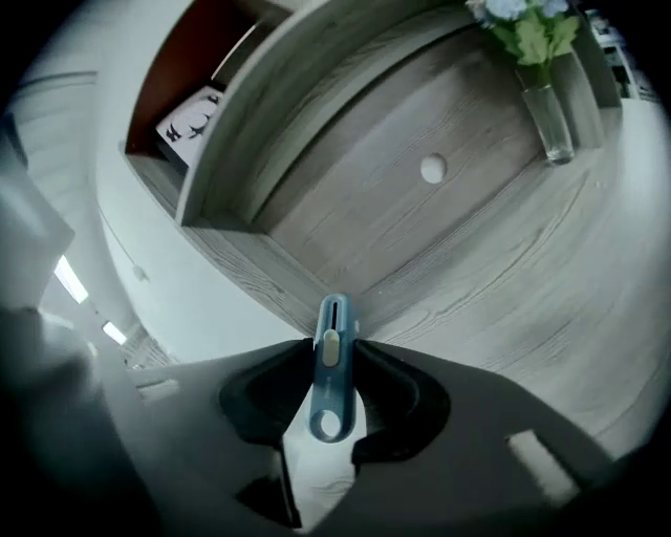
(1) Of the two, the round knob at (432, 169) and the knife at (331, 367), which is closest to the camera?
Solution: Pretty sure it's the knife.
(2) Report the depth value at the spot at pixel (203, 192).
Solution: The spot at pixel (203, 192) sits about 168 mm away.
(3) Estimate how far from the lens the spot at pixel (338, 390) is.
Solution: I'd say 82 mm.
